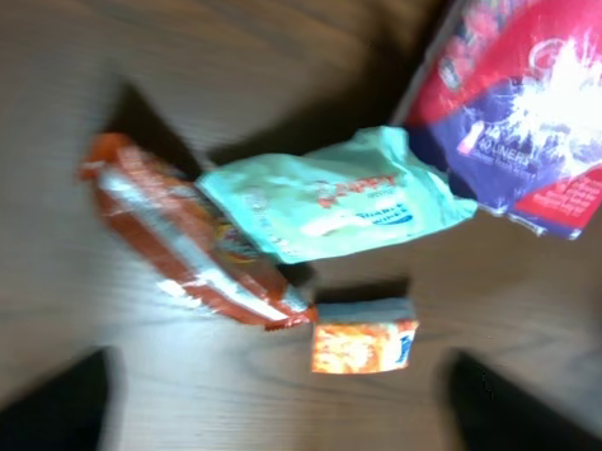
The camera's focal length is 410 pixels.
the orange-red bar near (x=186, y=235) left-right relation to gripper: Left.
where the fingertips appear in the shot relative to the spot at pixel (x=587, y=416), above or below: Above.
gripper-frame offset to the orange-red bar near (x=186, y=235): Left 4.9 cm; down 3.3 cm; forward 12.9 cm.
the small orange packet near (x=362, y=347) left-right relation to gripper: Right.
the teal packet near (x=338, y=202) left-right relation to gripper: Right.
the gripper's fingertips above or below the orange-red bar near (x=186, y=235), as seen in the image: Below.
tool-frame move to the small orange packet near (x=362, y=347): Right 6.1 cm; down 13.5 cm; forward 15.2 cm.
